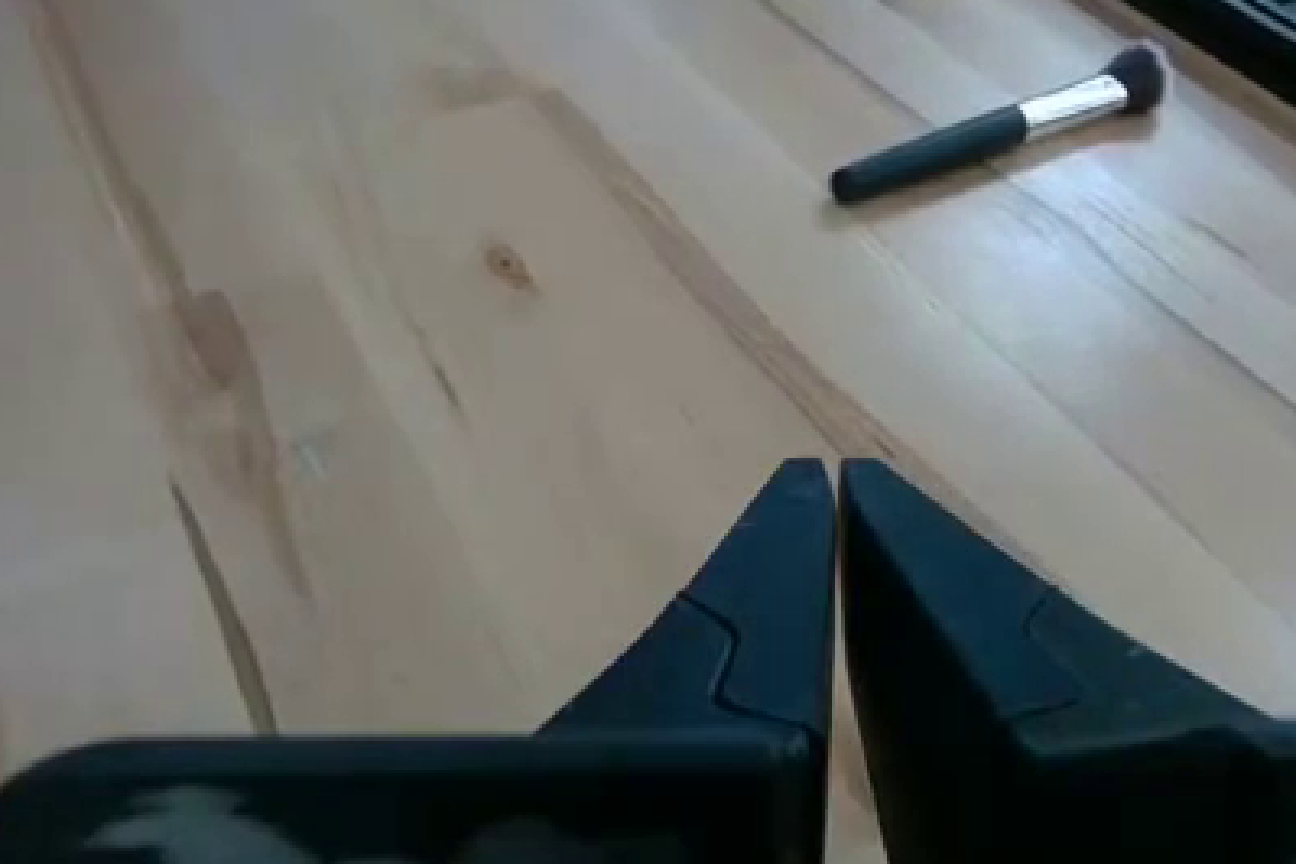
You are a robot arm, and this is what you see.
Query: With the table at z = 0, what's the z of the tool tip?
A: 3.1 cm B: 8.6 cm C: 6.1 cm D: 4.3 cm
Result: B
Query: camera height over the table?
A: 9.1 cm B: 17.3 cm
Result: B
